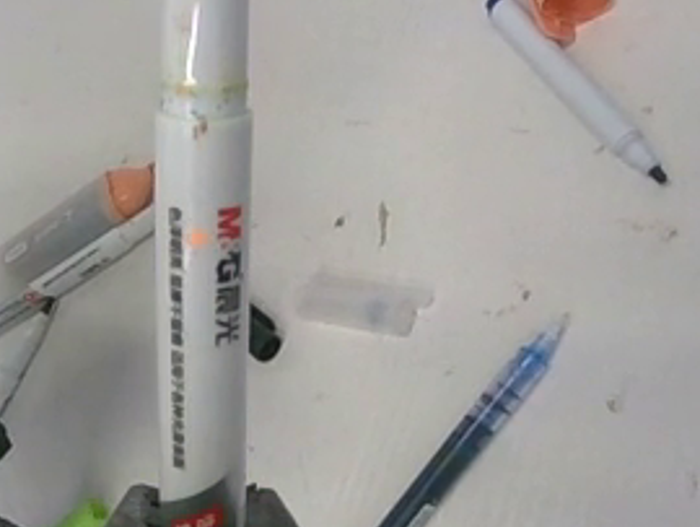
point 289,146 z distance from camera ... 37.1 centimeters
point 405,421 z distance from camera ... 31.2 centimeters
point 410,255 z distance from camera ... 33.2 centimeters
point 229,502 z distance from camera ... 11.6 centimeters
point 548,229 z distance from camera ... 31.3 centimeters
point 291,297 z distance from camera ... 34.8 centimeters
